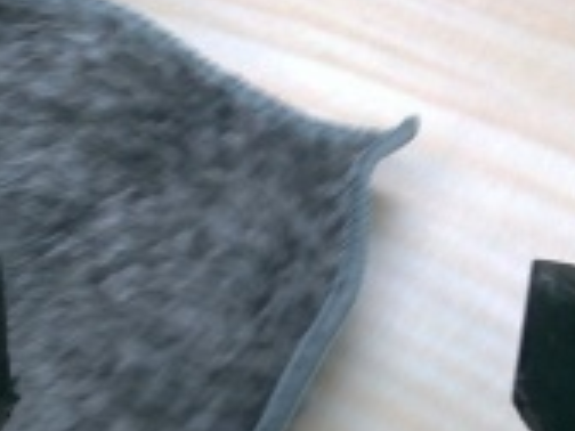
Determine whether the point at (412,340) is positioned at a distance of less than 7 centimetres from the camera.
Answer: Nope
